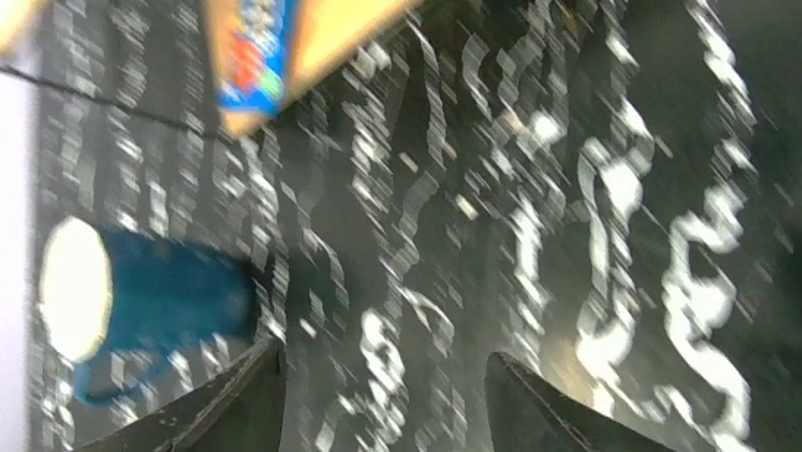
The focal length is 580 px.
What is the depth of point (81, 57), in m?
0.62
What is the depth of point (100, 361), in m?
0.56
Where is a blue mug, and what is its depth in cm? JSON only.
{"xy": [120, 289], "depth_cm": 32.5}
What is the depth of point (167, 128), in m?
0.50
